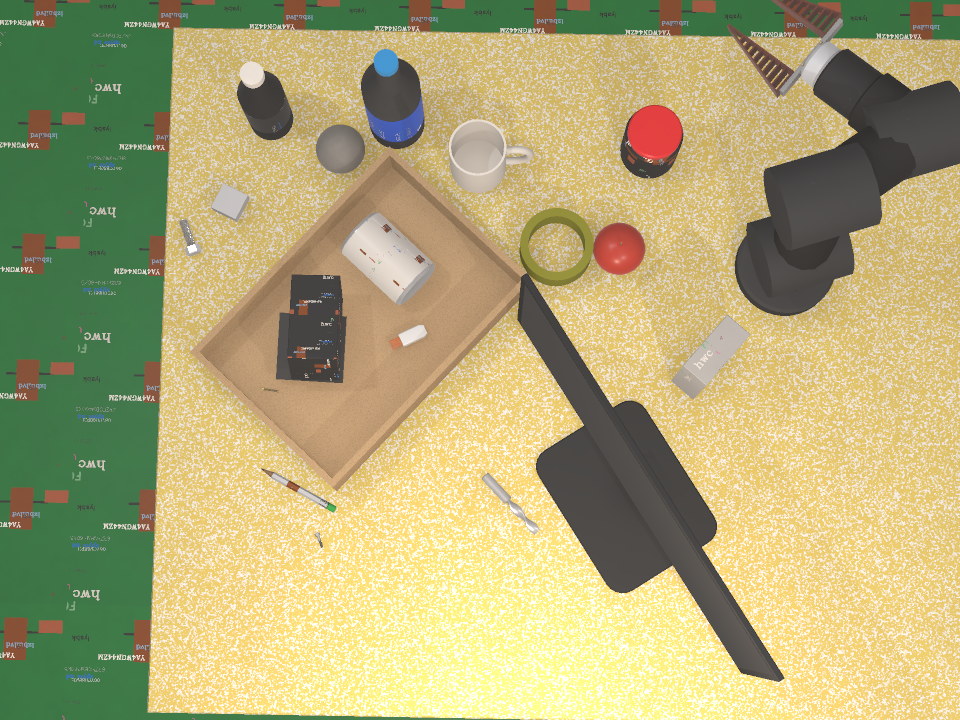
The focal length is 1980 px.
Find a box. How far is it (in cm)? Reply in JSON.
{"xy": [315, 327], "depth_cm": 256.2}
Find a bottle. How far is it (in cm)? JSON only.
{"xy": [393, 100], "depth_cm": 250.1}
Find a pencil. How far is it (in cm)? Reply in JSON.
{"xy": [301, 490], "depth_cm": 264.2}
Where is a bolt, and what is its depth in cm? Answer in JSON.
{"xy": [189, 239], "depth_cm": 268.1}
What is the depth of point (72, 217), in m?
3.599
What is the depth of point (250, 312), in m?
2.671
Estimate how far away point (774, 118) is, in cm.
271.3
